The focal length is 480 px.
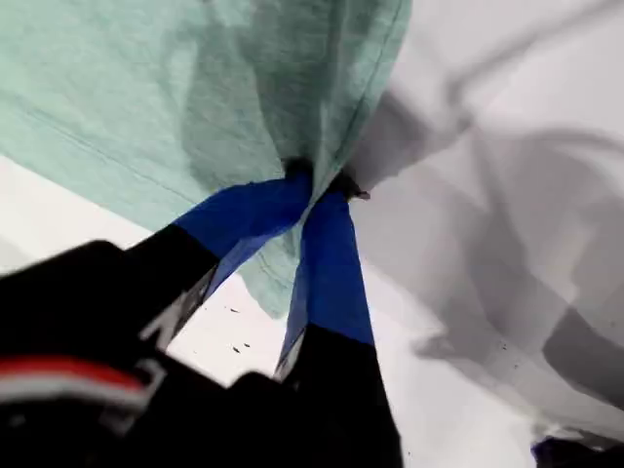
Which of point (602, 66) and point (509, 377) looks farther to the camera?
point (509, 377)

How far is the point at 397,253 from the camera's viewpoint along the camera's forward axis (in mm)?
157

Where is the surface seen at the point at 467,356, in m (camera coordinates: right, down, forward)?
(0.056, 0.043, 0.169)

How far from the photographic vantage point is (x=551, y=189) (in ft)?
0.410

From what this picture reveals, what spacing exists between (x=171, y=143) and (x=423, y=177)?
0.283 feet

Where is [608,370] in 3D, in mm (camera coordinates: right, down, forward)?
(92, 42, 149)

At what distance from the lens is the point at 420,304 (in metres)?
0.165

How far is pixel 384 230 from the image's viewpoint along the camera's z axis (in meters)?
0.154

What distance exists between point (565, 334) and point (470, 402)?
5.0 centimetres

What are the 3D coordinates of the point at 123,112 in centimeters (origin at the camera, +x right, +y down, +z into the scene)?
(-6.4, -4.2, 16.7)

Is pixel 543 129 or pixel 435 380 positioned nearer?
pixel 543 129

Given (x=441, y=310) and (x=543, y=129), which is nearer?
(x=543, y=129)

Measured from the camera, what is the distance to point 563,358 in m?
0.153

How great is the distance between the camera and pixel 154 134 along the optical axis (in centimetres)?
16.6

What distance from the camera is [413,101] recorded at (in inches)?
4.99

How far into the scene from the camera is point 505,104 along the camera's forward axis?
11.8 centimetres

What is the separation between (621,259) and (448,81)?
6.6 centimetres

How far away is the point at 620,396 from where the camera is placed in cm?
15.2

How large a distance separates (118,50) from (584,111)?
0.133 metres

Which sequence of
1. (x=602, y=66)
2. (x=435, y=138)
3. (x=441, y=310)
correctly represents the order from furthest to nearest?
(x=441, y=310), (x=435, y=138), (x=602, y=66)

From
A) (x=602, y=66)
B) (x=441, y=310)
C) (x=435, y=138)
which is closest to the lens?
(x=602, y=66)

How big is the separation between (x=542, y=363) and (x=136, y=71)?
16.1 cm

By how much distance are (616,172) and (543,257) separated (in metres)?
0.031
